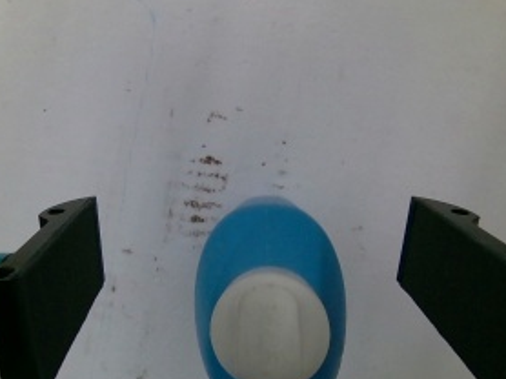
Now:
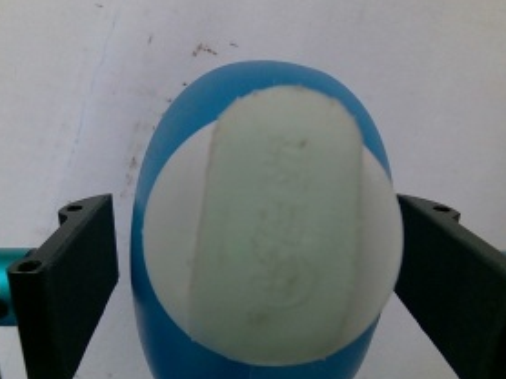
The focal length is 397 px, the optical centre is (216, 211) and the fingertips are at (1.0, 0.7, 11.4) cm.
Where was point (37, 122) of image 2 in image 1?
[90, 190]
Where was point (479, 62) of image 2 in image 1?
[444, 101]
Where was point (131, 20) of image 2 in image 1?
[155, 99]
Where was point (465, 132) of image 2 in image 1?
[437, 159]
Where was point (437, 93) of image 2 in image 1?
[412, 130]
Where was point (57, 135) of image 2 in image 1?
[107, 198]
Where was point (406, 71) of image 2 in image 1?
[384, 115]
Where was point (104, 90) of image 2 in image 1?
[140, 158]
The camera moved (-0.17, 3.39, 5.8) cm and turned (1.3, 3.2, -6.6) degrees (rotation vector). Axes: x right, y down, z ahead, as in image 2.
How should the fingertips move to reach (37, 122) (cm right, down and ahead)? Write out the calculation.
Match in image 1: (90, 190)
Lens distortion: small
With the camera's turn undone = (90, 190) rotated by (-1.3, -3.2, 6.6) degrees = (68, 183)
Shift in y = 183 - 122 = 61 px
Pixels from centre = 183 - 211 = -28 px
Depth = (focal length * move down - pixels from centre * move ahead) / shift = (397 * 3.39 - (-28) * 5.8) / 61 = (1345.83 - (-162.4)) / 61 = 1508.23 / 61 = 24.7 cm
Right of the camera = (x - centre x) * depth / focal length = (37 - 216) * 24.7 / 397 = -11.1 cm
Down from the camera = (y - centre y) * depth / focal length = (122 - 211) * 24.7 / 397 = -5.5 cm
From the fingertips = (right, down, depth) - fingertips = (-11.1, -5.5, 24.7) - (1.0, 0.7, 11.4) = (-12.1, -6.2, 13.3) cm
Between the fingers? no
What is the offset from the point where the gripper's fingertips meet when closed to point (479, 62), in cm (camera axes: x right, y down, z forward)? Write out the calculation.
Match in image 1: (444, 101)
Lens distortion: small
With the camera's turn undone = (444, 101) rotated by (-1.3, -3.2, 6.6) degrees = (424, 138)
Shift in y = 138 - 62 = 76 px
Pixels from centre = 138 - 211 = -73 px
Depth = (focal length * move down - pixels from centre * move ahead) / shift = (397 * 3.39 - (-73) * 5.8) / 76 = (1345.83 - (-423.4)) / 76 = 1769.23 / 76 = 23.3 cm
Right of the camera ≈ 15.6 cm
Down from the camera ≈ -8.8 cm
From the fingertips = (right, down, depth) - fingertips = (15.6, -8.8, 23.3) - (1.0, 0.7, 11.4) = (14.6, -9.5, 11.9) cm
Between the fingers? no
